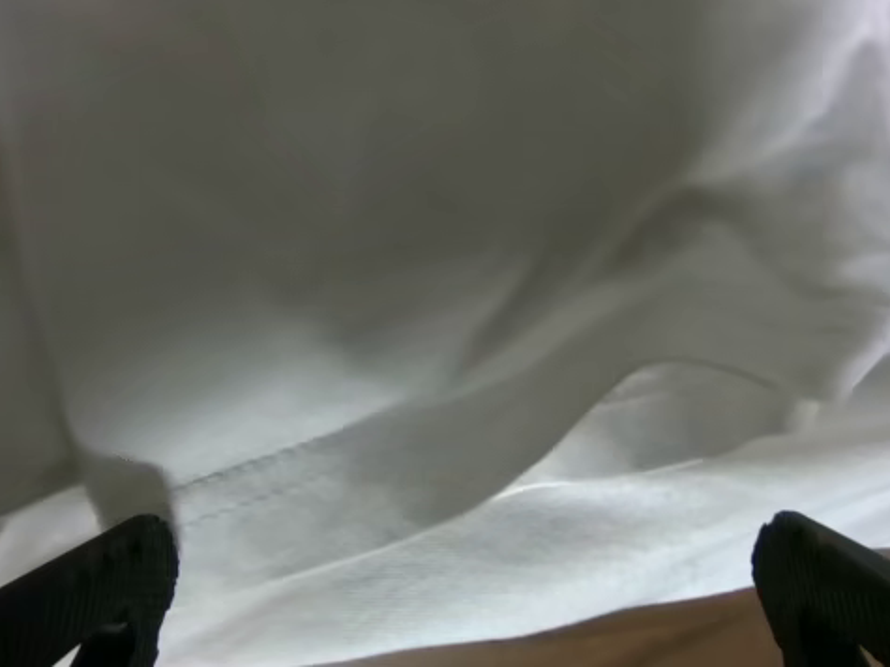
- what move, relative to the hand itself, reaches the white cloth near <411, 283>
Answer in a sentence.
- Move the gripper 0.3 inches to the left, 1.3 inches up and 1.0 inches forward.
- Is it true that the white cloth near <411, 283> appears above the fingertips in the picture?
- Yes.
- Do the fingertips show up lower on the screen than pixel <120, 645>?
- No.
